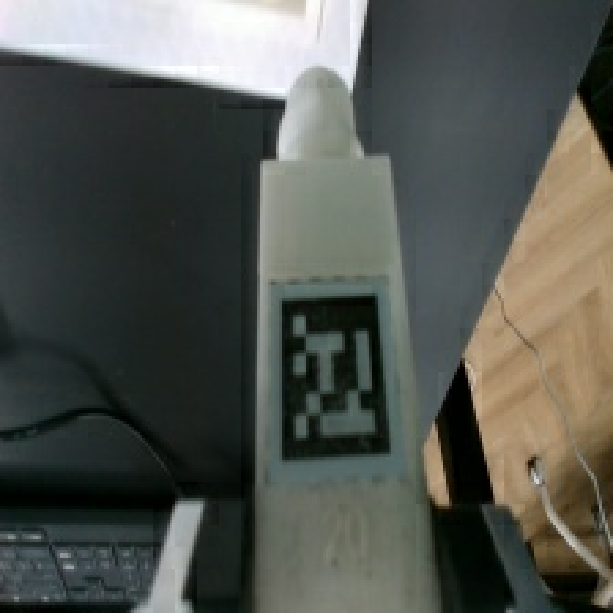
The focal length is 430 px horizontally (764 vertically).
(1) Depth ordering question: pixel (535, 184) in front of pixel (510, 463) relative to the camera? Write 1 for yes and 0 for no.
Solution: 1
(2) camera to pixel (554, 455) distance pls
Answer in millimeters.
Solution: 2315
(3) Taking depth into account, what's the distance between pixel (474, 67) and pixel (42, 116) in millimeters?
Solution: 249
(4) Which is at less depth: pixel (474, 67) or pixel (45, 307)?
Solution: pixel (474, 67)
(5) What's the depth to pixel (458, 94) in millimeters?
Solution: 263
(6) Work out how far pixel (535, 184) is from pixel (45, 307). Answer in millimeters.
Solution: 349
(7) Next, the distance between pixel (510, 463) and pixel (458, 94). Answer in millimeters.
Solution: 2332
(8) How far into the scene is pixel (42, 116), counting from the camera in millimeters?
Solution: 245
